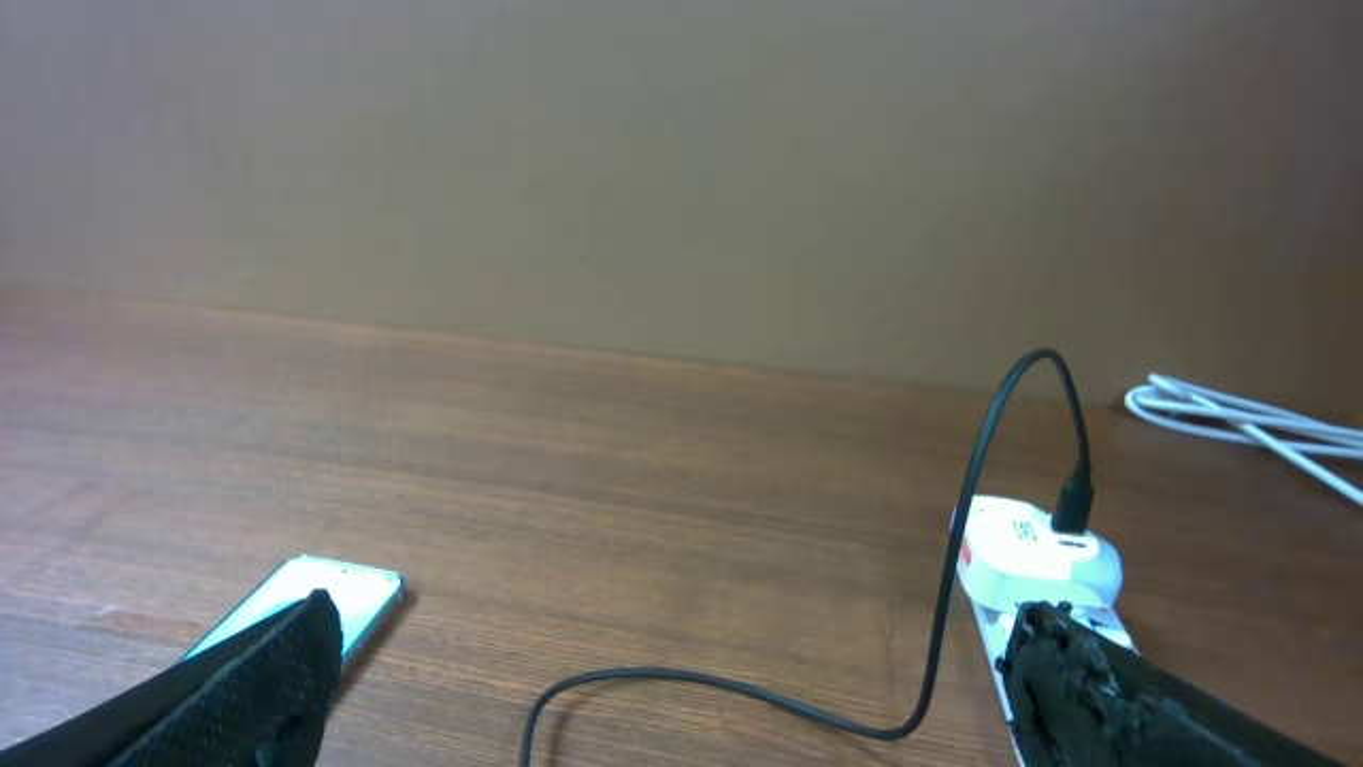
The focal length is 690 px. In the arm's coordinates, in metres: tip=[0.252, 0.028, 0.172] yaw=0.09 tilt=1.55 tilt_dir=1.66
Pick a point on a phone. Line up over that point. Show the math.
Phone: pixel (363, 586)
Where the gripper would land: below the image
Offset right in the image ≈ -0.147 m
Offset up in the image ≈ 0.196 m
Image right, in the arm's axes = (cos(yaw), sin(yaw)) = (cos(0.09), sin(0.09)) = (0.996, 0.090)
Image up, in the arm's axes = (-sin(yaw), cos(yaw)) = (-0.090, 0.996)
Move = offset right * image right + offset up * image up = -0.147 * (0.996, 0.090) + 0.196 * (-0.090, 0.996) = (-0.164, 0.182) m
New position = tip + move = (0.252, 0.028) + (-0.164, 0.182) = (0.088, 0.210) m
Length of the move = sqrt((-0.164)^2 + 0.182^2) = 0.245 m
Lined up to begin with (within 0.02 m)? 0.245 >= 0.02, so no
